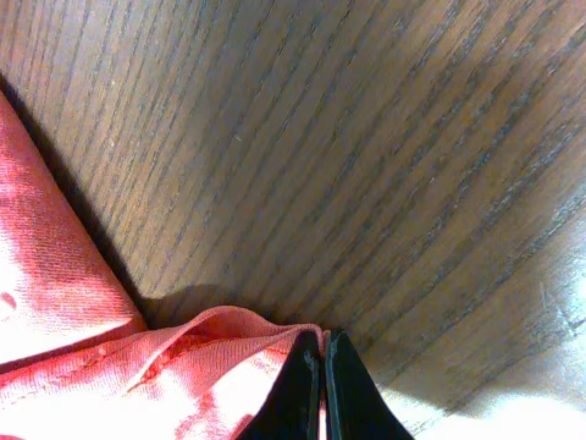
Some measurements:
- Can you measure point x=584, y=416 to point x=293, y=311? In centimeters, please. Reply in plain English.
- It's about 6.5 cm.
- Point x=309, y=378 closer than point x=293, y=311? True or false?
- True
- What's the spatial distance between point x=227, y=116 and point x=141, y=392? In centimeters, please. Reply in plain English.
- Estimated: 8.5 cm.
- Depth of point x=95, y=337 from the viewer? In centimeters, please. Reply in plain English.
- Somewhere near 12.6 cm.
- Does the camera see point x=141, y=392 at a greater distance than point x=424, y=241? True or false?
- True
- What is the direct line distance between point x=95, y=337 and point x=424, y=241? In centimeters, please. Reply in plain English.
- The distance is about 10.4 cm.
